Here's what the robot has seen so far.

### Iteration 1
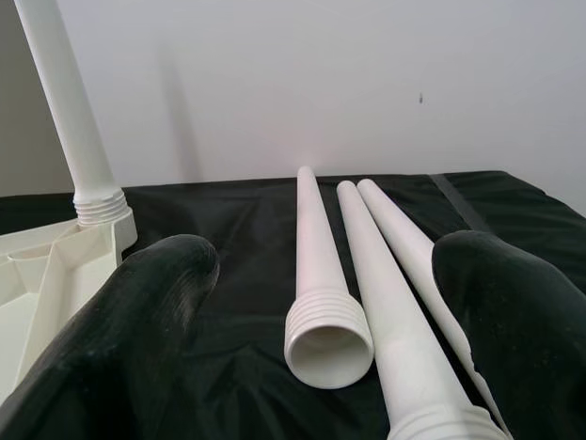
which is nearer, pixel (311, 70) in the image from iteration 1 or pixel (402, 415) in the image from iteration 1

pixel (402, 415) in the image from iteration 1


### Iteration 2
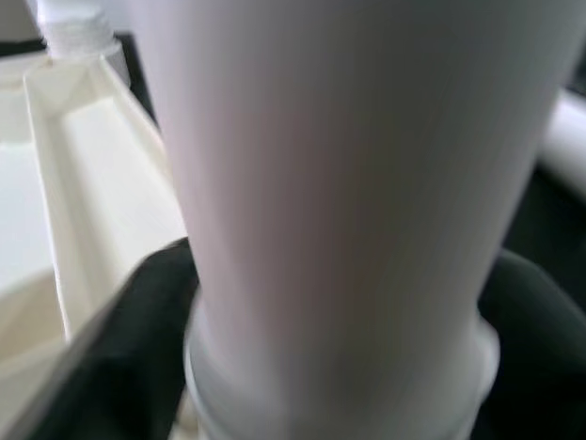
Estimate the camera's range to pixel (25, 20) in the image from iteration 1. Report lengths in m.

0.31

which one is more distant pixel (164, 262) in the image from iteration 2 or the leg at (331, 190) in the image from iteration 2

pixel (164, 262) in the image from iteration 2

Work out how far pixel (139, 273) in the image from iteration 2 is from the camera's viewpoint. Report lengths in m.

0.07

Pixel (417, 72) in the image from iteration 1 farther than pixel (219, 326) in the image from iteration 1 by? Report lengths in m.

0.22

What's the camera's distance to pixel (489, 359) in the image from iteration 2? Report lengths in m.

0.06

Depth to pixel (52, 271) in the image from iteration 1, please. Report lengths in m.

0.32

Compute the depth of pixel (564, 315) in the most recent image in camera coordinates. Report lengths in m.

0.06

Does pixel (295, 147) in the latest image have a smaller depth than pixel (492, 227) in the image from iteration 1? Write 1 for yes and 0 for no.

1

